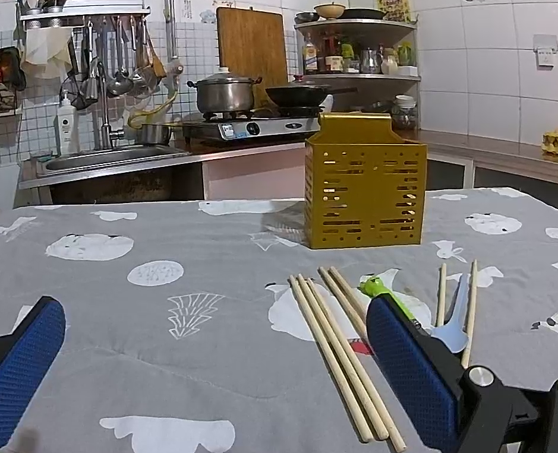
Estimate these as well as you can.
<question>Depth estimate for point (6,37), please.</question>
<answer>108cm</answer>
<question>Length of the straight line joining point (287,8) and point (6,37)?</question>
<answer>157cm</answer>
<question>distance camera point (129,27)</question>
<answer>138cm</answer>
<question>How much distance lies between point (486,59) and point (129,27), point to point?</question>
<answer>184cm</answer>
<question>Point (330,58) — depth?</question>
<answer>197cm</answer>
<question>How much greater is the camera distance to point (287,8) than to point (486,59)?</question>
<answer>30cm</answer>
